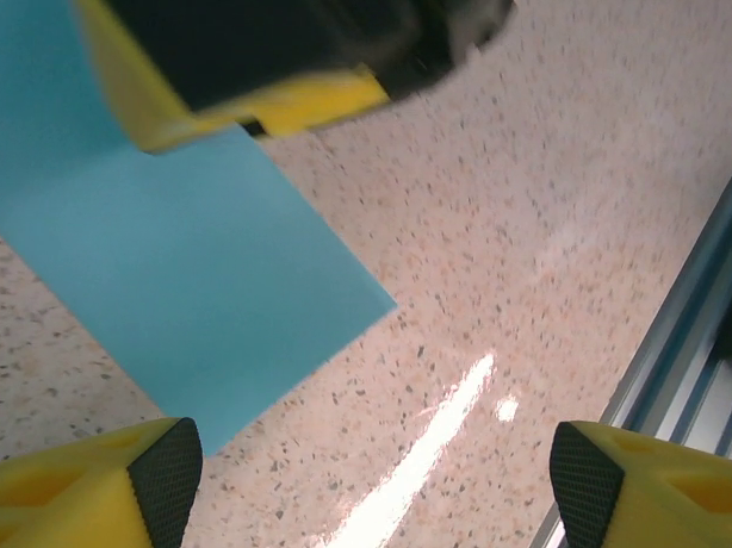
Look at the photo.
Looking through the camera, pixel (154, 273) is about 184 mm away.
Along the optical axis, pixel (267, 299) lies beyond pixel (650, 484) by 132 mm.
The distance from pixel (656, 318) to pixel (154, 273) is 266 mm.
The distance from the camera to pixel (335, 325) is 204 mm.
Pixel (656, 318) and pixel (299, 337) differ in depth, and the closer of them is pixel (299, 337).
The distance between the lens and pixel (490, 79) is 263 mm.
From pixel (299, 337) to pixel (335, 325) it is 17 mm.
